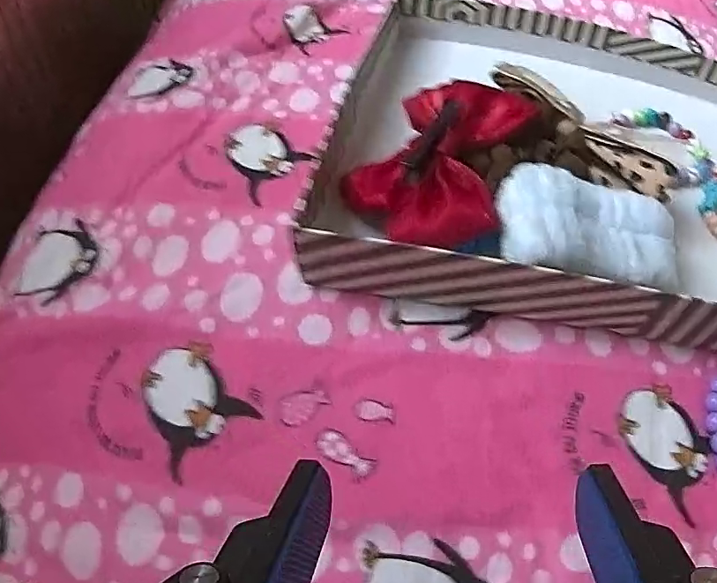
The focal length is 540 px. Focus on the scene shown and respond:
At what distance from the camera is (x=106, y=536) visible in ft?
0.558

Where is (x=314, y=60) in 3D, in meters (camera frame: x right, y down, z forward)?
(-0.033, -0.151, 0.334)

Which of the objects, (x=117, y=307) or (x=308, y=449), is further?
(x=117, y=307)

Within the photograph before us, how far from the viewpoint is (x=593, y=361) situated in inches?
8.12

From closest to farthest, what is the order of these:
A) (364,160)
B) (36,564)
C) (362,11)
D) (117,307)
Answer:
(36,564)
(117,307)
(364,160)
(362,11)

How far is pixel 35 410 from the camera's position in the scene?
0.657ft

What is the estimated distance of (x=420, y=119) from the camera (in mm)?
256

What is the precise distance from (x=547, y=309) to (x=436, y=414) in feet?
0.203

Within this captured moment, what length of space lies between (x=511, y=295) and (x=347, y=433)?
0.269 feet

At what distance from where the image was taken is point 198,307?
227 millimetres

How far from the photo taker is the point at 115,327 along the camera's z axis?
0.726 ft

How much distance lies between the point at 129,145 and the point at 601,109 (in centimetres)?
28.2

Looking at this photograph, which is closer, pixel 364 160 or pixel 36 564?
pixel 36 564

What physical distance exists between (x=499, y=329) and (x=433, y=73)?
0.186m

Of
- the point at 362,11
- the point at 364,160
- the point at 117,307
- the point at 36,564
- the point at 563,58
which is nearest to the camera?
the point at 36,564

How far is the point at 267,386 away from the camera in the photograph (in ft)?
0.675

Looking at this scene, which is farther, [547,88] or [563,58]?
[563,58]

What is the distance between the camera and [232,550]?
86mm

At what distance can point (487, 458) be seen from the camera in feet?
0.609

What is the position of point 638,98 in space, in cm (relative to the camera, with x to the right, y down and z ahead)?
(18.0, -13.5, 31.3)

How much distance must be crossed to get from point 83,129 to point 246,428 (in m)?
0.231

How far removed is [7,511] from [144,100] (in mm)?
239

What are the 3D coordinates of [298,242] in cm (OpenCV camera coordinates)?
(-2.3, -1.9, 20.9)
